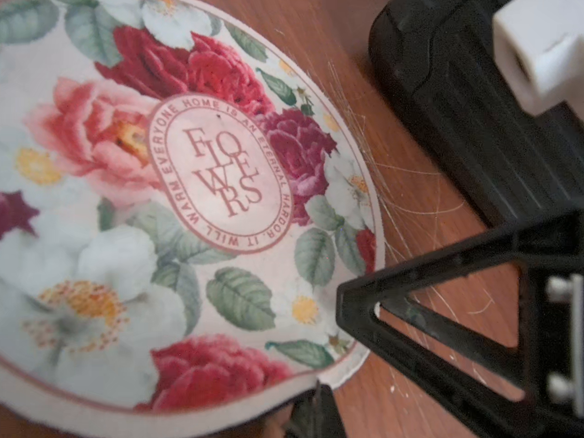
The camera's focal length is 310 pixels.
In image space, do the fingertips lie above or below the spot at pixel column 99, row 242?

below

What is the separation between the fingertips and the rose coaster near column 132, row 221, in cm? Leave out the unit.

7.6

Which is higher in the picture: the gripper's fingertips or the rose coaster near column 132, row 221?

the rose coaster near column 132, row 221

